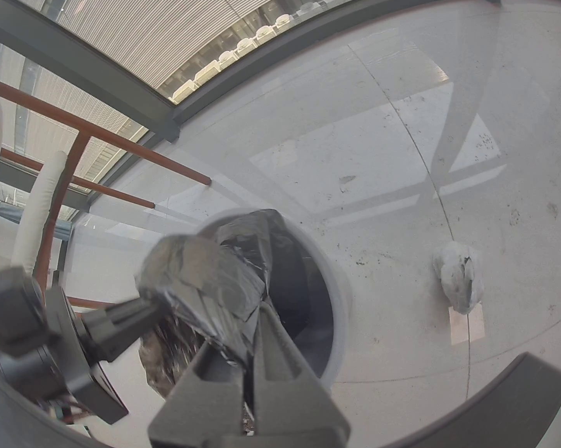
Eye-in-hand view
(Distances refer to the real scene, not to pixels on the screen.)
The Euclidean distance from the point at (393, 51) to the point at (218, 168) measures 0.67 metres.
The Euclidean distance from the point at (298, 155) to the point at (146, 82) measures 0.78 metres.
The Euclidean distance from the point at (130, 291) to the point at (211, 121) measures 0.79 metres.
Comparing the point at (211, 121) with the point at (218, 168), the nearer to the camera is the point at (218, 168).
